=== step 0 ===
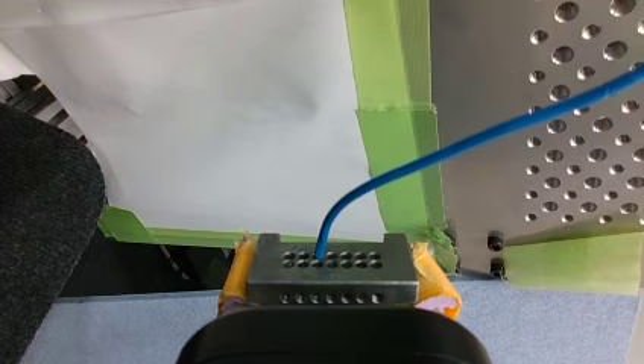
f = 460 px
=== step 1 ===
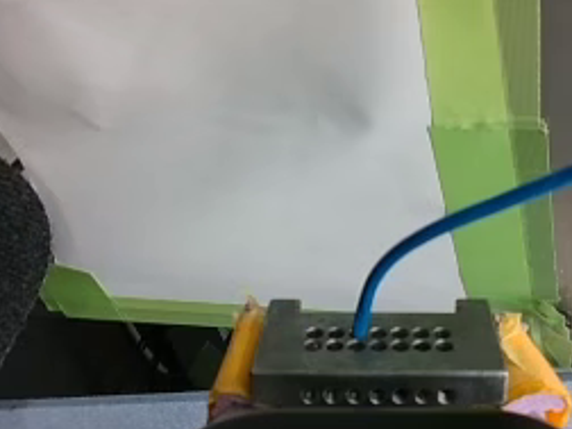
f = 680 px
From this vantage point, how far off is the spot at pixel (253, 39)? Maybe 0.268 meters.
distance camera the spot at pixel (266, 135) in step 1 0.301 meters from the camera.
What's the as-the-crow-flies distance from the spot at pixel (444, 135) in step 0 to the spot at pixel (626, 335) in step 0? Roughly 0.233 meters.
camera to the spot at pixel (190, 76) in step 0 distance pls Approximately 0.288 meters.
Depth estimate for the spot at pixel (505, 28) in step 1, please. About 0.220 meters.
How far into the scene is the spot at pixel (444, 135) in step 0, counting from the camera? Approximately 0.257 meters.
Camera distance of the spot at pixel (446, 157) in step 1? I'd estimate 0.267 meters.
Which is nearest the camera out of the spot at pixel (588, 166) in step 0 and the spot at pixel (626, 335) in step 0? Looks like the spot at pixel (588, 166) in step 0.
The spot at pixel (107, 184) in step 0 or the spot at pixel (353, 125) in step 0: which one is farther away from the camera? The spot at pixel (107, 184) in step 0 is more distant.
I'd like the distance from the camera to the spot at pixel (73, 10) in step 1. Approximately 0.307 meters.
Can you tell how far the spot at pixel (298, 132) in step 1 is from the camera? Somewhere near 0.291 meters.
